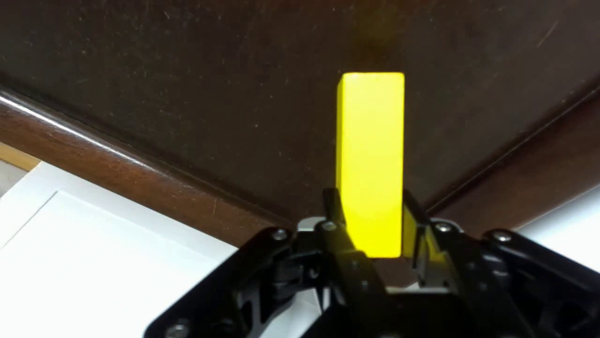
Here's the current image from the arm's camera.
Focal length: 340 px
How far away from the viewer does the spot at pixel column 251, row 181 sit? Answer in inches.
11.4 in.

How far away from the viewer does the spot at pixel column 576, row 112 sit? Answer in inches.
7.4 in.

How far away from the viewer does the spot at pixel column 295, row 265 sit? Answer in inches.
4.6 in.

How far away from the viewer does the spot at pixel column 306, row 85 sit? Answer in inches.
8.5 in.

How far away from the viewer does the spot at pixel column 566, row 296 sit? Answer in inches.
3.8 in.

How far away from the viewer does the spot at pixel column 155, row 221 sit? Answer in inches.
54.7 in.

